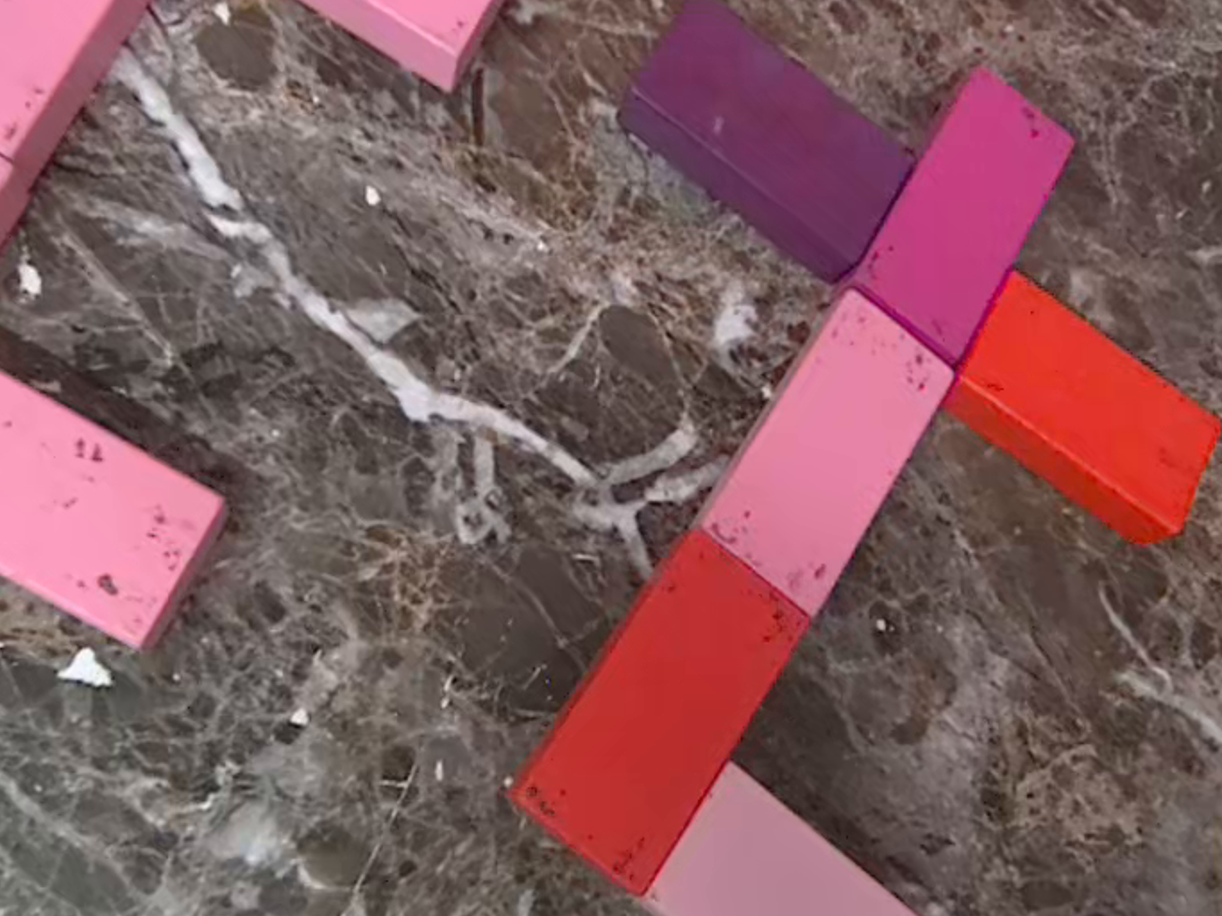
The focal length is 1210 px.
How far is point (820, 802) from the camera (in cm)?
24.9
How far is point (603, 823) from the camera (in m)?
0.22
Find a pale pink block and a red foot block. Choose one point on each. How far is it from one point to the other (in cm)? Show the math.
Pale pink block: at (788, 915), depth ≈ 22.9 cm
Red foot block: at (619, 773), depth ≈ 22.7 cm
Gap in the image plane ≈ 4.1 cm
Depth gap = 22.9 - 22.7 = 0.2 cm
Distance = √(gap in the image plane² + depth gap²) = √(4.1² + 0.2²) = 4.1 cm
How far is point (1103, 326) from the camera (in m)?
0.29
